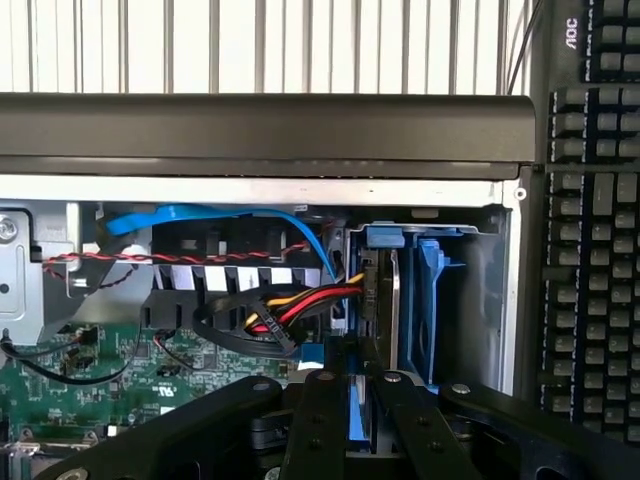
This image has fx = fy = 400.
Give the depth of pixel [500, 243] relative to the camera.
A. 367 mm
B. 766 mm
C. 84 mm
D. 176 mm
D
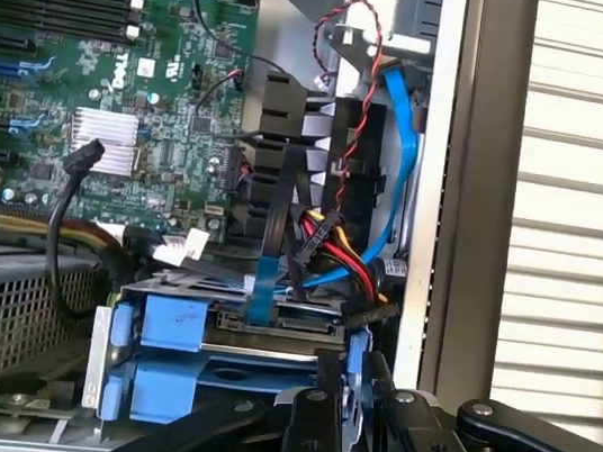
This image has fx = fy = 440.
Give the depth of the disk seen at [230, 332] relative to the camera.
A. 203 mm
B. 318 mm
A
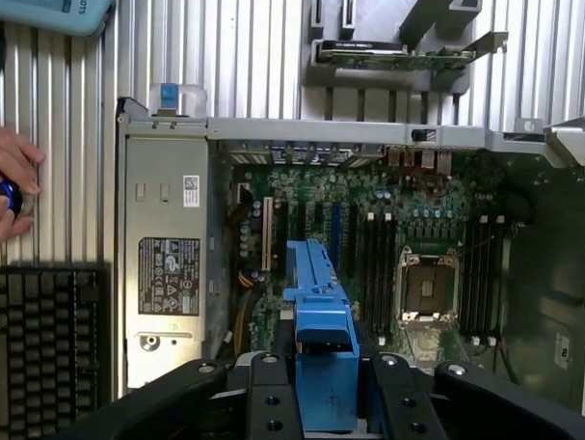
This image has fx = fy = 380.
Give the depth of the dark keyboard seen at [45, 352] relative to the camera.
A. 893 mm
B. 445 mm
B
